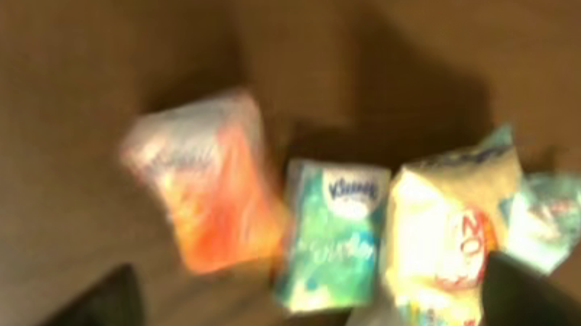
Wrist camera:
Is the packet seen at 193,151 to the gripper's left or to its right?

Left

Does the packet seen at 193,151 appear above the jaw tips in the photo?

Yes

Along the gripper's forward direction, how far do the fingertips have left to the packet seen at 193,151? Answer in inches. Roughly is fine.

4 inches

